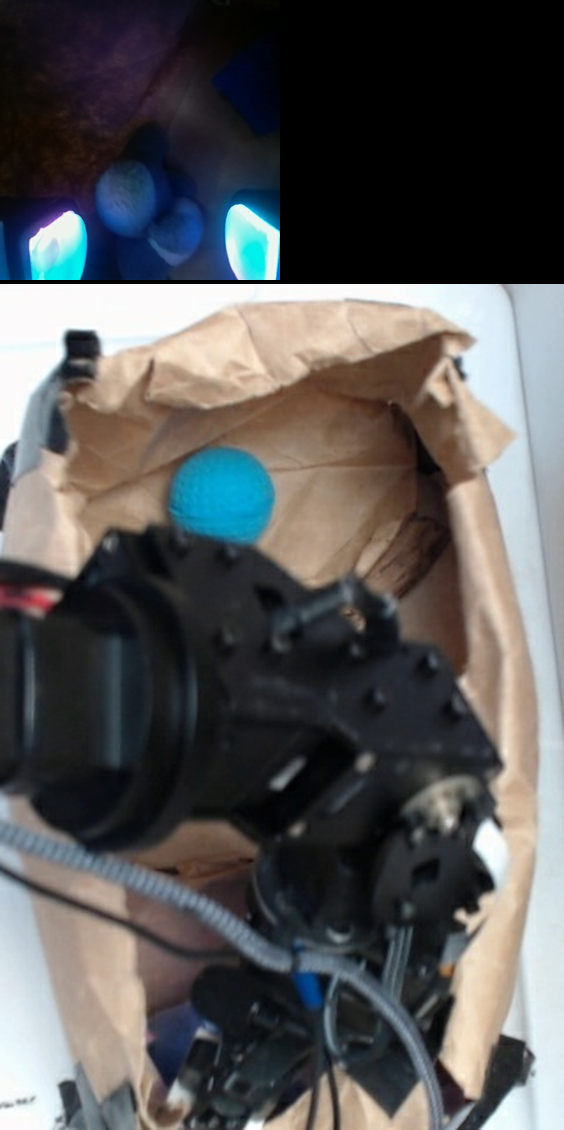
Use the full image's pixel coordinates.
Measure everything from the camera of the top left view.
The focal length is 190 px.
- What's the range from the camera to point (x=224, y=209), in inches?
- Approximately 3.7 in.
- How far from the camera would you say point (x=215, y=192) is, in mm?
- Approximately 96 mm.
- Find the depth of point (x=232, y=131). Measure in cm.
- Approximately 9.3 cm.
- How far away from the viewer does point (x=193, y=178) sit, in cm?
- Approximately 10.2 cm.
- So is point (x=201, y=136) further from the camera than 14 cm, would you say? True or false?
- False.
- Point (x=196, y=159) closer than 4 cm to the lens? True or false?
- False.
